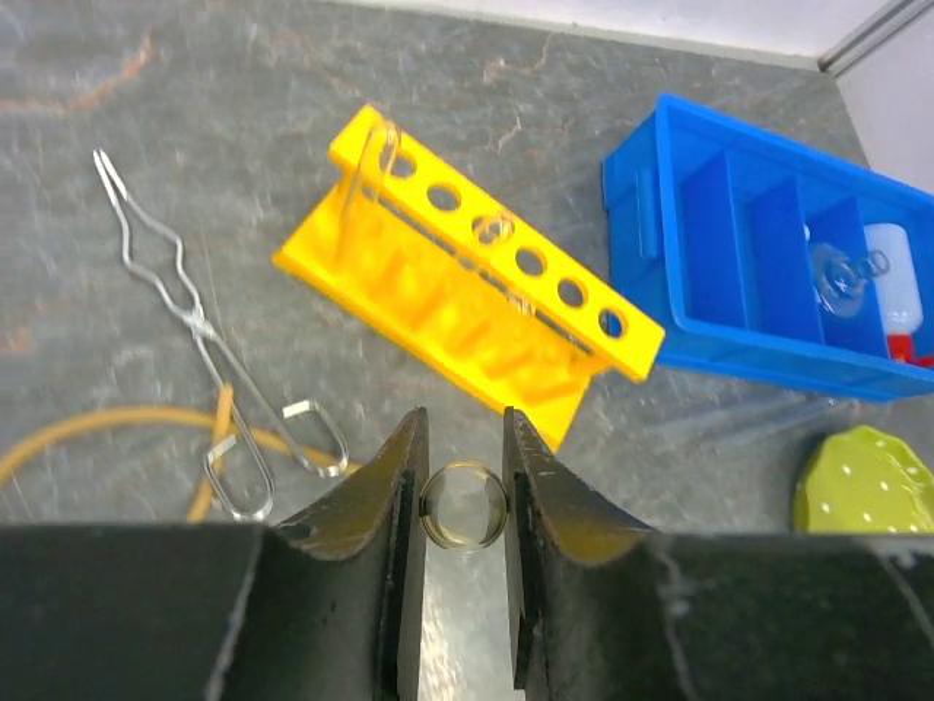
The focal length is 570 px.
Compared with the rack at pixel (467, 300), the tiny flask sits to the right in the photo.
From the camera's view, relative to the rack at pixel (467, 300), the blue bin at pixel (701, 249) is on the right.
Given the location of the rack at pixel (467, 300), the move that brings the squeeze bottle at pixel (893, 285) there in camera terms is 15.8 in to the left, 1.0 in down and 5.2 in back.
